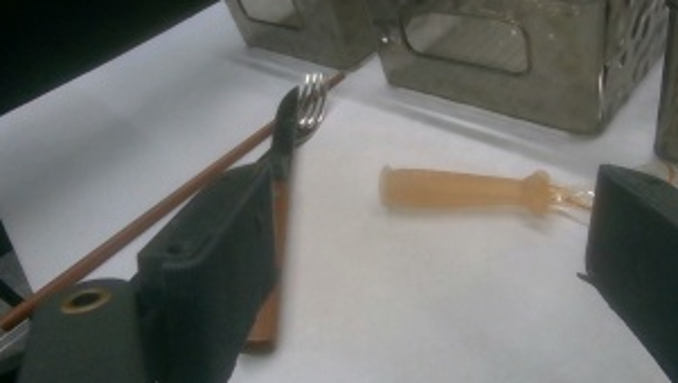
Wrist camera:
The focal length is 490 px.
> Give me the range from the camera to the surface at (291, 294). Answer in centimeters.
23.0 centimeters.
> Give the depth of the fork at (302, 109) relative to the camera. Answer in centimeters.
33.6 centimeters.
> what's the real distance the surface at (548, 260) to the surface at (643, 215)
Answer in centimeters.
12.9 centimeters.
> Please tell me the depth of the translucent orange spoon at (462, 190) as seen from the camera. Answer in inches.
8.9 inches.
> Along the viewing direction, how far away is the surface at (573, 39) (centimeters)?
20.5 centimeters.
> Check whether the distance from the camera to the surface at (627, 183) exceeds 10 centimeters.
No.
